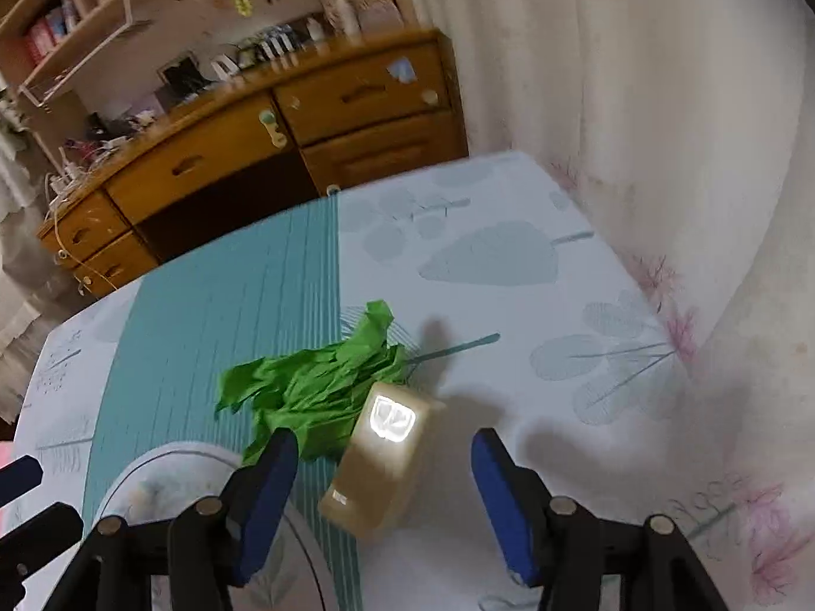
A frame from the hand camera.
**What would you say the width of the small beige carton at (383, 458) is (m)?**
about 0.026 meters

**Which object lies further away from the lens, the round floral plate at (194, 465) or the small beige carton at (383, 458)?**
the round floral plate

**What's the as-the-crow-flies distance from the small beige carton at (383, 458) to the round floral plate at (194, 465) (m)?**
about 0.130 meters

